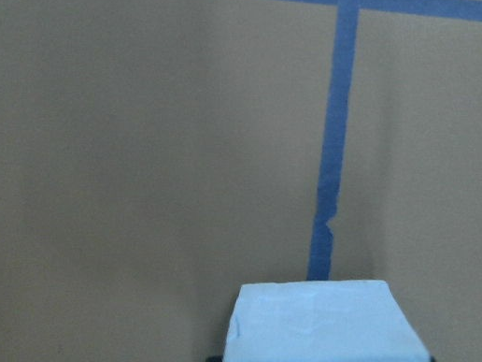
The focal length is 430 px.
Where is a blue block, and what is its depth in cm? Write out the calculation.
Position in the image: (310, 320)
Edge pixels: (230, 321), (406, 321)
Apparent span = 406 - 230 = 176 px
Real span: about 6.1 cm
Depth = focal length * real span / apparent span = 430 * 6.1 / 176 = 14.9 cm
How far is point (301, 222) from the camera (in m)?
0.195
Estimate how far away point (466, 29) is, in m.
0.202
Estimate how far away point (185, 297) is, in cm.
19.3
